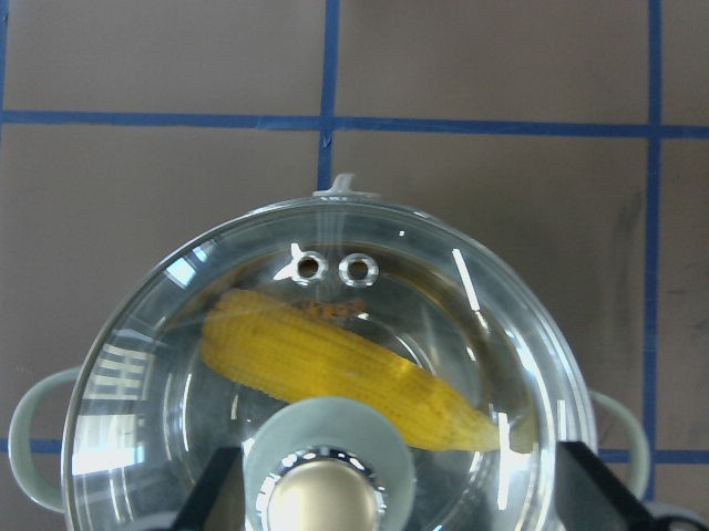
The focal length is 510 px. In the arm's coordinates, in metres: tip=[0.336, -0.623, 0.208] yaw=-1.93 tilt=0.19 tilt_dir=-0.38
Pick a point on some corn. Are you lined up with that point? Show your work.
Corn: at (261, 343)
Where the gripper would land: (388, 428)
Gap right in the image ≈ -0.062 m
Gap up in the image ≈ 0.029 m
Image right, in the arm's axes = (cos(yaw), sin(yaw)) = (cos(-1.93), sin(-1.93)) = (-0.352, -0.936)
Image up, in the arm's axes = (-sin(yaw), cos(yaw)) = (0.936, -0.352)
Move = gap right × image right + gap up × image up = -0.062 × (-0.352, -0.936) + 0.029 × (0.936, -0.352) = (0.049, 0.048) m
Goal = tip + move = (0.336, -0.623) + (0.049, 0.048) = (0.385, -0.575) m
Distance to move = √(0.049² + 0.048²) = 0.069 m
Lined up (within 0.02 m)? 0.069 ≥ 0.02, so no
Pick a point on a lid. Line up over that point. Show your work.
Lid: at (306, 295)
Where the gripper would land: (388, 428)
Gap right in the image ≈ -0.039 m
Gap up in the image ≈ 0.054 m
Image right, in the arm's axes = (cos(yaw), sin(yaw)) = (cos(-1.93), sin(-1.93)) = (-0.352, -0.936)
Image up, in the arm's axes = (-sin(yaw), cos(yaw)) = (0.936, -0.352)
Move = gap right × image right + gap up × image up = -0.039 × (-0.352, -0.936) + 0.054 × (0.936, -0.352) = (0.064, 0.017) m
Goal = tip + move = (0.336, -0.623) + (0.064, 0.017) = (0.400, -0.606) m
Distance to move = √(0.064² + 0.017²) = 0.066 m
Lined up before moving (within 0.02 m)? 0.066 ≥ 0.02, so no
